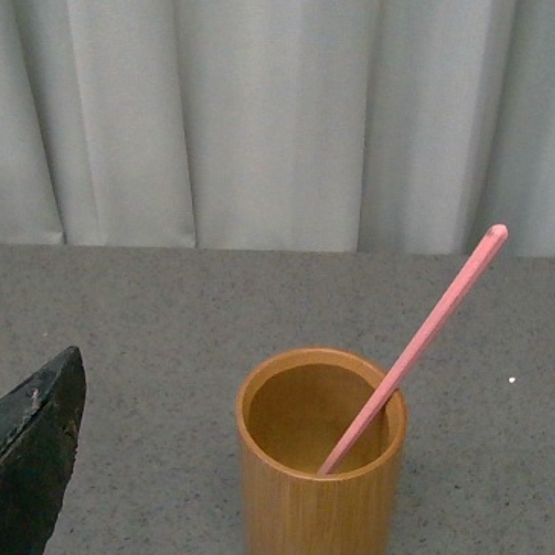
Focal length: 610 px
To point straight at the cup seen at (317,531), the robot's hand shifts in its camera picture down.
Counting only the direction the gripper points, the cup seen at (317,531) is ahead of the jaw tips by 0.094 m.
